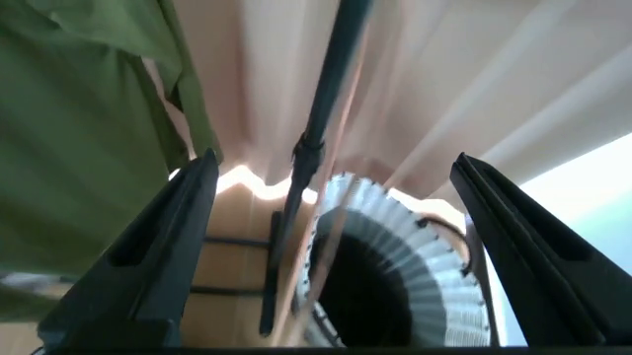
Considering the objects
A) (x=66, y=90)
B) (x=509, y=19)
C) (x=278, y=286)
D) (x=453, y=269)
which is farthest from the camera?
(x=278, y=286)

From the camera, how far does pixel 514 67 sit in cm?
58.3

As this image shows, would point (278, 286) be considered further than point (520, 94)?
Yes

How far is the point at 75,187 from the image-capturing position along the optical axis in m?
0.42

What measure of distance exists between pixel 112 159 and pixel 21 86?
6.48 inches

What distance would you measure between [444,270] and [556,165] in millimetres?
445

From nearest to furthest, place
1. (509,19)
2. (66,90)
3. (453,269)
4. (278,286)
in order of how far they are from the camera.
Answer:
1. (66,90)
2. (509,19)
3. (453,269)
4. (278,286)

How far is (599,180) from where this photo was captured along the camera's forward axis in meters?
0.75

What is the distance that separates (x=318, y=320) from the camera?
609 millimetres

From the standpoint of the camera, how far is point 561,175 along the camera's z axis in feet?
2.78

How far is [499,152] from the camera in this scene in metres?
0.85

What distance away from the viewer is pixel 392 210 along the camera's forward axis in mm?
760

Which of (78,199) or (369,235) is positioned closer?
(78,199)

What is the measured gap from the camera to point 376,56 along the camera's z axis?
21.52 inches

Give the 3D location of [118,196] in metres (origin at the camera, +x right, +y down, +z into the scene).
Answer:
(-0.309, 0.030, 0.498)

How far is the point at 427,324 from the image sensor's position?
31.95 inches

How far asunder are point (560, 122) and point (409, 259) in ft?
1.57

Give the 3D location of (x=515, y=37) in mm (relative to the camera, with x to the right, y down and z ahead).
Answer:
(333, -231, 519)

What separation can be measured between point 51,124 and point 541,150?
0.99 m

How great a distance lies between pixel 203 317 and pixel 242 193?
15.16 inches

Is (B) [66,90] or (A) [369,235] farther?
(A) [369,235]

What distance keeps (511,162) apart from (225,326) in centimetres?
94.3

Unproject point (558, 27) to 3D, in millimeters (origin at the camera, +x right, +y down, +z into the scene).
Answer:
(388, -239, 498)
